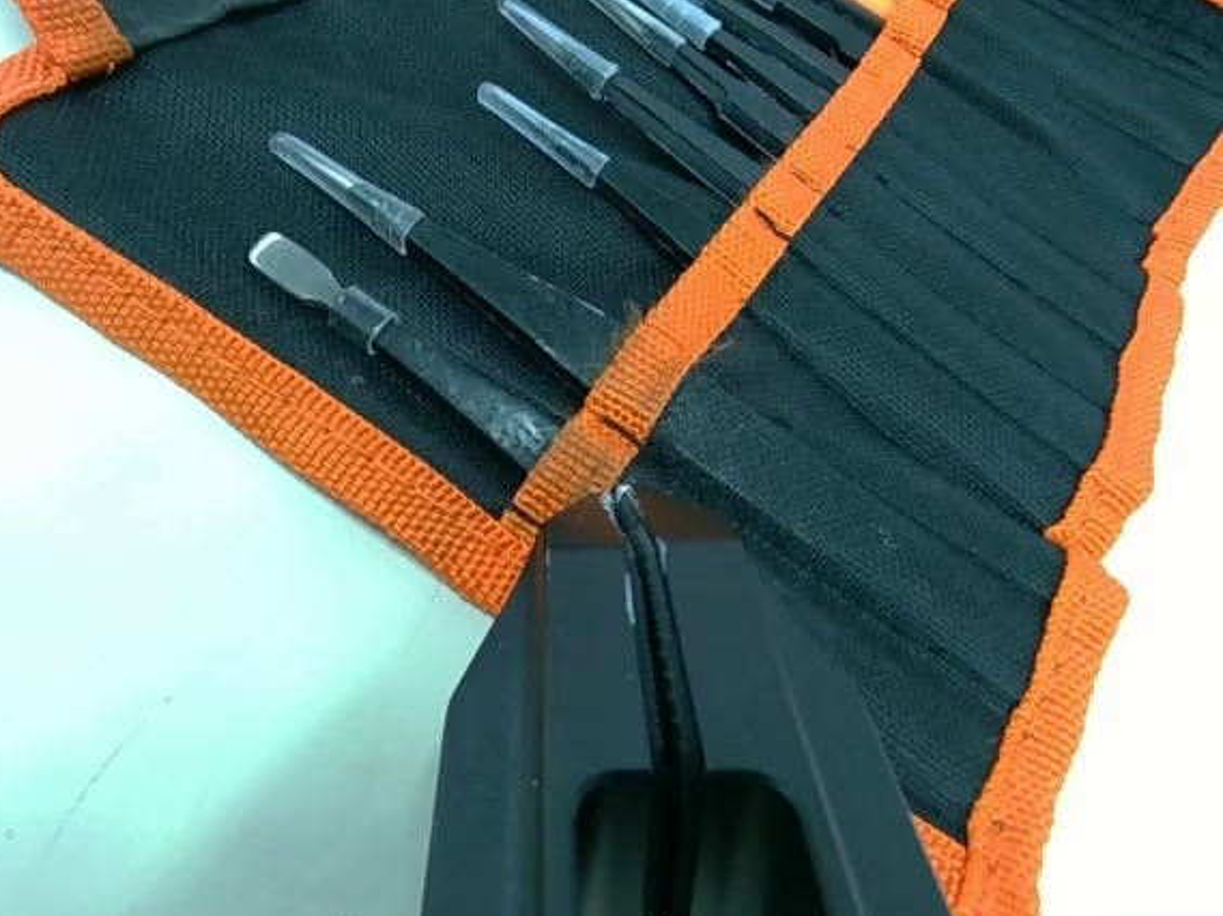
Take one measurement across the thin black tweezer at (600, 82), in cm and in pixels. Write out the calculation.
True size: about 5.1 cm
Edge pixels: (504, 15), (751, 188)
Size in the image = sqrt((751 - 504)^2 + (188 - 15)^2) = 302 px
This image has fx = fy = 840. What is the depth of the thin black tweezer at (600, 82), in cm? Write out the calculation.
Distance = focal length * true size / size in the image = 840 * 5.1 / 302 = 14.2 cm
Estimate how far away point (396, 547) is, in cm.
10.6
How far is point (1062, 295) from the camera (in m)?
0.148
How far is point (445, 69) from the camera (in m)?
0.136
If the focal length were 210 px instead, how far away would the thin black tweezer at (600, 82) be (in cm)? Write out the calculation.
Distance = focal length * true size / size in the image = 210 * 5.1 / 302 = 3.5 cm
